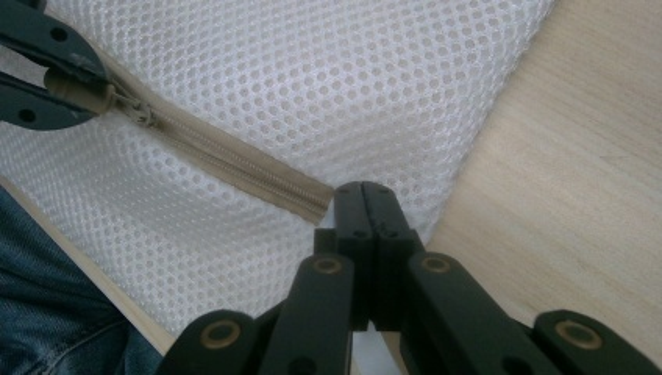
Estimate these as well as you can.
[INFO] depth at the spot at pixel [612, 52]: 104 mm
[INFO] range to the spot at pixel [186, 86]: 127 mm
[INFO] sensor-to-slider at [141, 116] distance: 128 mm
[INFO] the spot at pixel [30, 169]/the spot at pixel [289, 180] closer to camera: the spot at pixel [289, 180]
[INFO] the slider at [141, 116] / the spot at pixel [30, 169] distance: 62 mm
